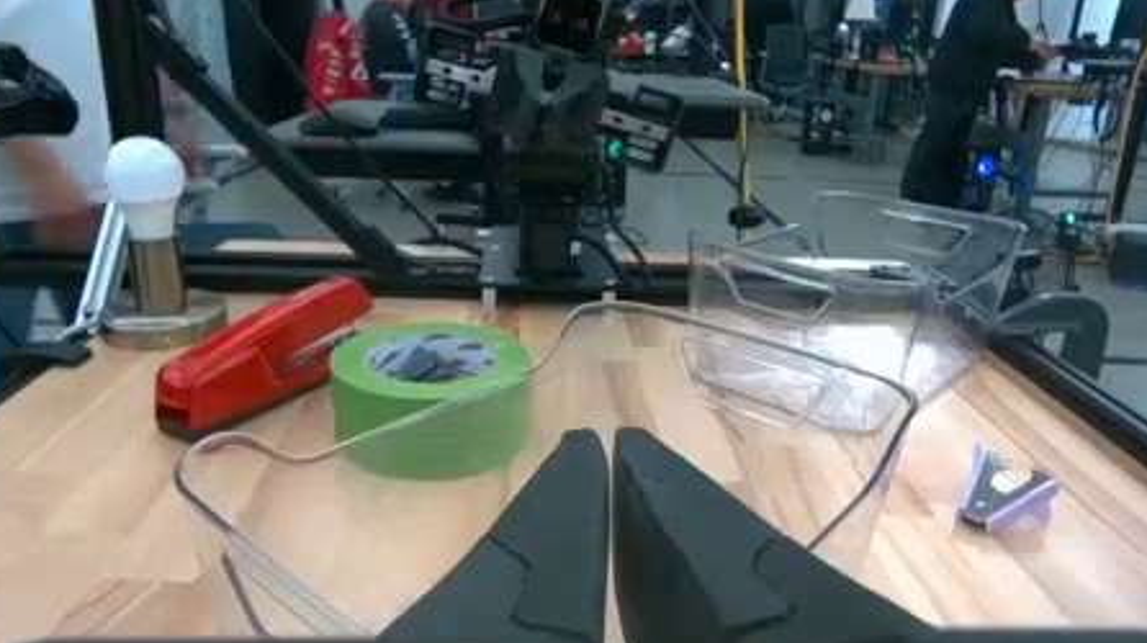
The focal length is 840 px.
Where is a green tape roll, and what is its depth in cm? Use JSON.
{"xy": [412, 366], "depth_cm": 50.4}
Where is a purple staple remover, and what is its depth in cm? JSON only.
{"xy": [988, 507], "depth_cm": 43.7}
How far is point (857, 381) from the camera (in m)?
0.56
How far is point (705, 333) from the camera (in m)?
0.62
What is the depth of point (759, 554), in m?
0.07
